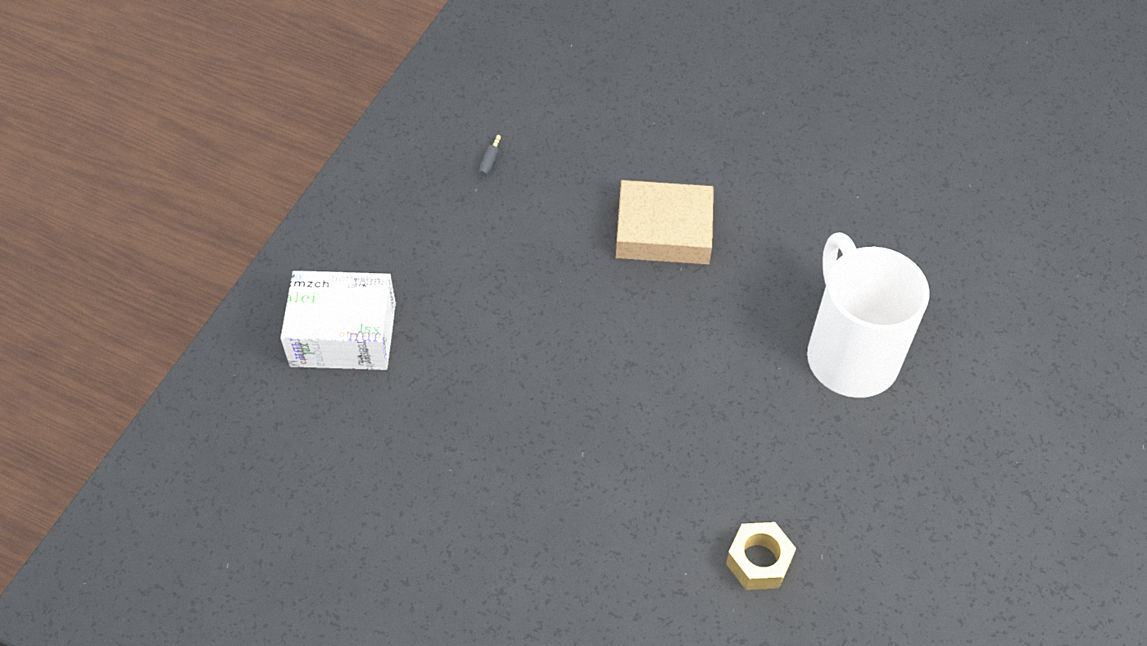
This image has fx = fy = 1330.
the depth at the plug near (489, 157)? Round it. 108 cm
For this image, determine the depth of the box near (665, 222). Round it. 102 cm
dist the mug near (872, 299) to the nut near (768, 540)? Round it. 20 cm
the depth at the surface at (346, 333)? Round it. 95 cm
